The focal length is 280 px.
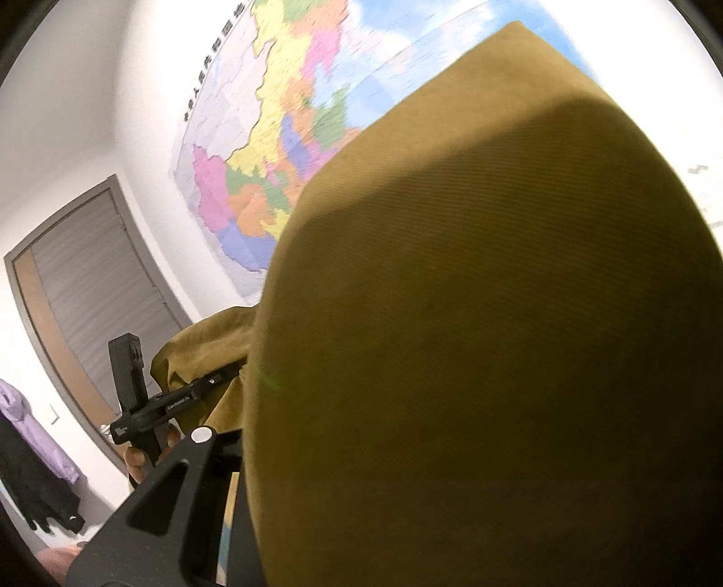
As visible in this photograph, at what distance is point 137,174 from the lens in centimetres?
105.8

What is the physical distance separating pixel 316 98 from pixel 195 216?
27.14 inches

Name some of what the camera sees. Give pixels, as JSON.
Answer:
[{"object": "grey door", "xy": [91, 294]}]

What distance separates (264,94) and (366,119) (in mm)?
224

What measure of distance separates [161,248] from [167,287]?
23.2 cm

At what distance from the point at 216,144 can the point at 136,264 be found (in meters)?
1.15

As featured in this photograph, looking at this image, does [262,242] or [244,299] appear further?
[244,299]

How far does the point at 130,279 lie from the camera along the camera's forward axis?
3.741 ft

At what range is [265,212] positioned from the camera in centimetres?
55.3

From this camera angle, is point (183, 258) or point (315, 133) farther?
point (183, 258)

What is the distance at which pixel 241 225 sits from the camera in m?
0.64

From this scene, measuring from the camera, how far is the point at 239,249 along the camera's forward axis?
2.359 feet

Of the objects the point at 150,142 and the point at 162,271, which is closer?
the point at 150,142

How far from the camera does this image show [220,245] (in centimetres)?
78.8

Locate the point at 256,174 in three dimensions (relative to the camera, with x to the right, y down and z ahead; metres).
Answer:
(-0.219, -0.234, 0.502)

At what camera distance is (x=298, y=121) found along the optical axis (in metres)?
0.37

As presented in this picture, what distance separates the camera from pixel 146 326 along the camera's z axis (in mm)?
1172

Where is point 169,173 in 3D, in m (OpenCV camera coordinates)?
(-0.730, -0.438, 0.786)
